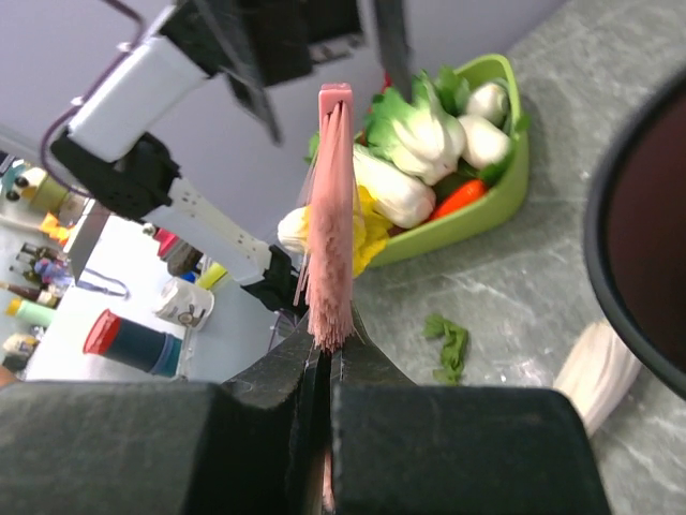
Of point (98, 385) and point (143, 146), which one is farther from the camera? It would be point (143, 146).
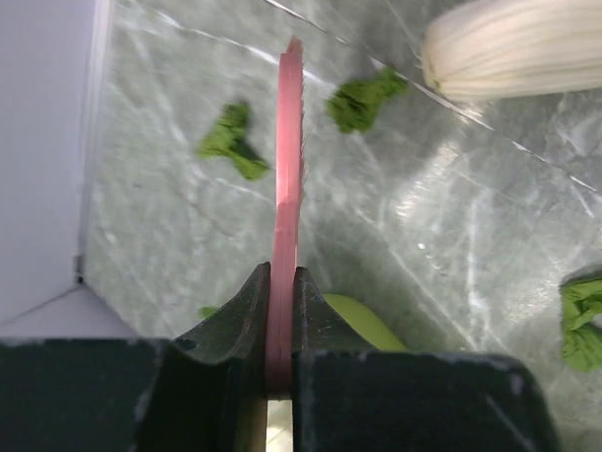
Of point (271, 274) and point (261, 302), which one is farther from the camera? It would be point (271, 274).
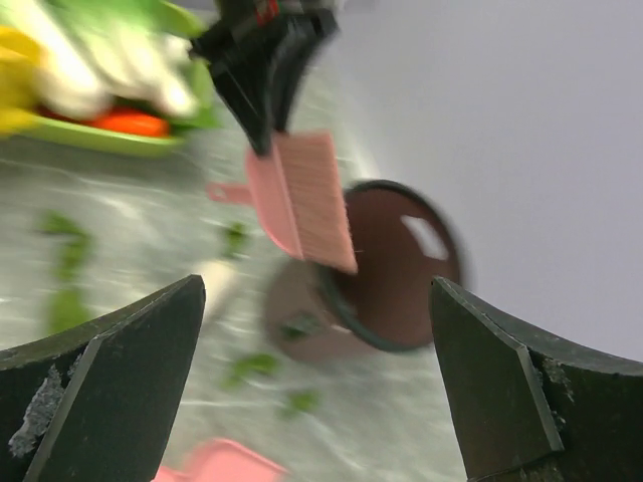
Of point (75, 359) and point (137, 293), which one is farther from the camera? It would be point (137, 293).
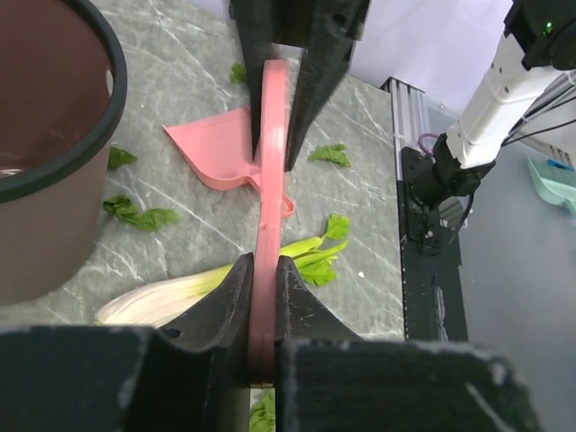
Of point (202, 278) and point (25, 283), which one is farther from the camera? It would be point (202, 278).
